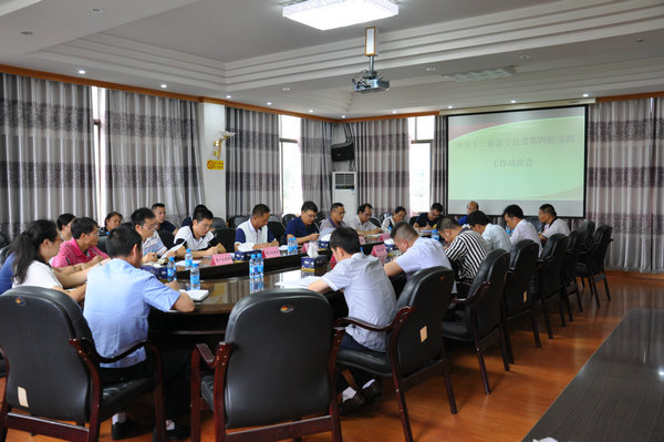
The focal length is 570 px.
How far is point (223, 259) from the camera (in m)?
5.541
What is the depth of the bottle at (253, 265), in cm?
453.2
